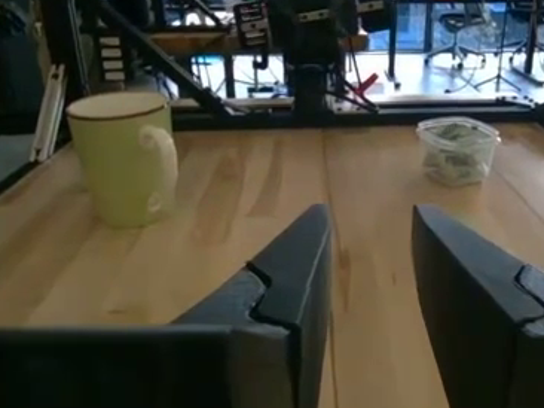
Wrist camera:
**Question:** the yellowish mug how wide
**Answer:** 3.4 in.

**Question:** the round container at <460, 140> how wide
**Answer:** 3.0 in.

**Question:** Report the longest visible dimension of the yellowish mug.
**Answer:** 5.2 in.

